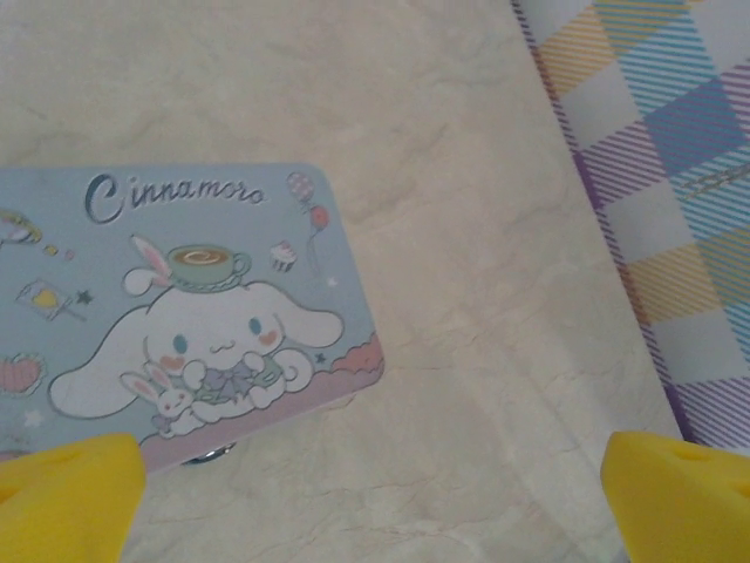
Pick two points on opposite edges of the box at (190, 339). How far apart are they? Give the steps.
Actual size ~ 13.1 cm
Edge pixels: (188, 165), (192, 457)
Size in pixels = sqrt((192 - 188)**2 + (457 - 165)**2) = 292 px
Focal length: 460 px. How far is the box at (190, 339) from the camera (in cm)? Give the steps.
Depth = focal length * actual size / size in pixels = 460 * 13.1 / 292 = 20.6 cm
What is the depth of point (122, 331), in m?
0.18
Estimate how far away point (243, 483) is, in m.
0.26
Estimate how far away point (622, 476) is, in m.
0.09
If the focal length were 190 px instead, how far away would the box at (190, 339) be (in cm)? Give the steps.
Depth = focal length * actual size / size in pixels = 190 * 13.1 / 292 = 8.5 cm
